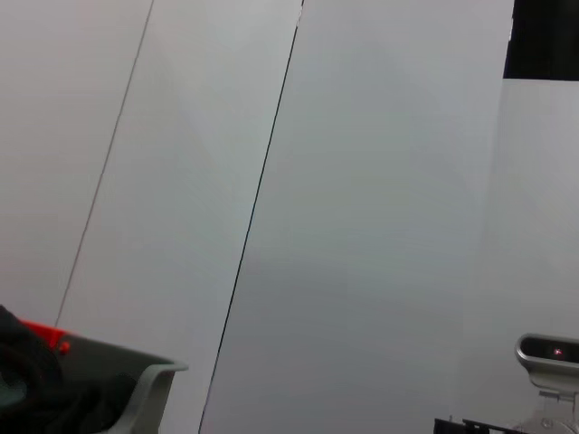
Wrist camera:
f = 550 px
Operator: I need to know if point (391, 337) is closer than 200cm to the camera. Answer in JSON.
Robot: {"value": true}
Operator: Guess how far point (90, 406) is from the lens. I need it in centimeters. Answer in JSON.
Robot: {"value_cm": 28.9}
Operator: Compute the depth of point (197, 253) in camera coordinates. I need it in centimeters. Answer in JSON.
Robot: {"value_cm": 75.9}
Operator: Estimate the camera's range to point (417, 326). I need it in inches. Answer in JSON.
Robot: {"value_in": 32.6}
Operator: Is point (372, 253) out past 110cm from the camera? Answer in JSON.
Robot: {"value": false}
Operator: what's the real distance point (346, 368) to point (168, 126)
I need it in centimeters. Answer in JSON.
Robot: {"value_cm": 43.8}
